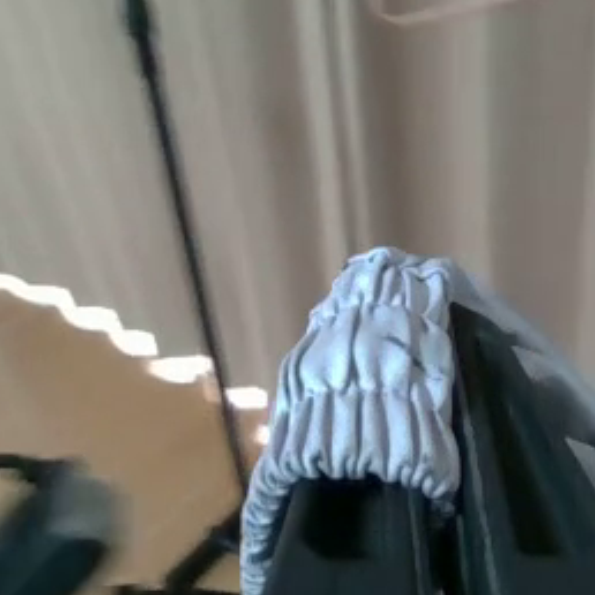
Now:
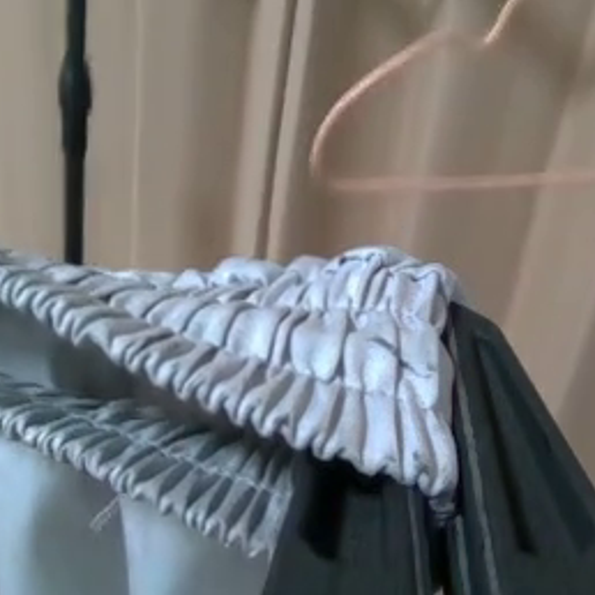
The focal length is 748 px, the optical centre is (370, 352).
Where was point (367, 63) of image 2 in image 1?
out of view
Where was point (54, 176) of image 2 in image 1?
[133, 105]
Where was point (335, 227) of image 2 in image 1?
[406, 81]
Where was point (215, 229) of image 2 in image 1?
[293, 115]
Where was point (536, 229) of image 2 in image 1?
out of view
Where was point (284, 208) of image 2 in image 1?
[353, 74]
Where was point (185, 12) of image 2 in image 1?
out of view
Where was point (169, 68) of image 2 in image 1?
out of view
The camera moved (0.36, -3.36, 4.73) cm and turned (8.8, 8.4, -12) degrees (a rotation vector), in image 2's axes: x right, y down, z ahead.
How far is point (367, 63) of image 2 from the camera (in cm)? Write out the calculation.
In image 1: out of view, so can't triangulate
Estimated depth ≈ 75.5 cm
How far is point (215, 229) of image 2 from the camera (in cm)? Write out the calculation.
In image 1: (293, 115)
Lens distortion: small
Corrected for the turn = (293, 115) rotated by (-8.8, -8.4, 12) degrees = (224, 210)
Shift in y = 210 − 229 = -19 px
Pixels from centre = 210 − 352 = -142 px
Depth = (focal length × move down − pixels from centre × move ahead) ÷ shift = (748 × (-3.36) − (-142) × 4.73) ÷ (-19) = (-2513.28 − (-671.66)) ÷ (-19) = -1841.62 ÷ (-19) = 96.9 cm
